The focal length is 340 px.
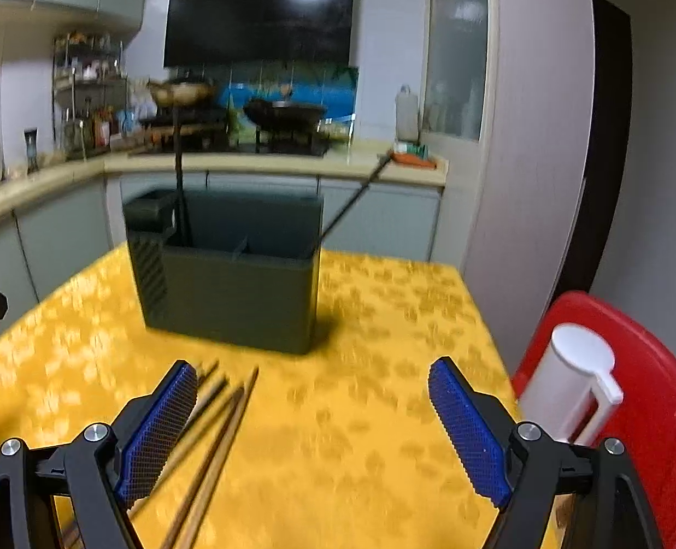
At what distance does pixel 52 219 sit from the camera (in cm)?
75.1

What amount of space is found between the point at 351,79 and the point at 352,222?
2.492 feet

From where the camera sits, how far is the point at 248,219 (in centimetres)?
33.6

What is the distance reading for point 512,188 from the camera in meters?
0.715

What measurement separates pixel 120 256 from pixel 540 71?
3.272 ft

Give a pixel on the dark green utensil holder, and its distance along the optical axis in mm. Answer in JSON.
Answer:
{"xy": [229, 273], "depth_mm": 316}

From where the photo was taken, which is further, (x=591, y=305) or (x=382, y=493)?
(x=591, y=305)

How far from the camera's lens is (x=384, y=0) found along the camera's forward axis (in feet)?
3.754

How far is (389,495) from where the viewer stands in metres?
0.220

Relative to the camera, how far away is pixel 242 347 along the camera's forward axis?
36.1 cm

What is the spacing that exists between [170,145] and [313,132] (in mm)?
582

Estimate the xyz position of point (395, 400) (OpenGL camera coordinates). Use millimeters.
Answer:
(58, -124, -315)

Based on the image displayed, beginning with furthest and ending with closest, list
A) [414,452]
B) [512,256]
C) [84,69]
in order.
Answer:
[84,69] → [512,256] → [414,452]

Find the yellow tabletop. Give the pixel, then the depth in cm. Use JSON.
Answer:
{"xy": [344, 491], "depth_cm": 22.1}

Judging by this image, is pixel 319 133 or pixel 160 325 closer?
pixel 160 325

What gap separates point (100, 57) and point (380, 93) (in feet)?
4.449

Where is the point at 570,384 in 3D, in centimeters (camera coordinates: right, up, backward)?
(36.8, -17.0, -41.5)

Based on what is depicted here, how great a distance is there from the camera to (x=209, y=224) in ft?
1.119

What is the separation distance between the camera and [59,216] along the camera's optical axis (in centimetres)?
78.7
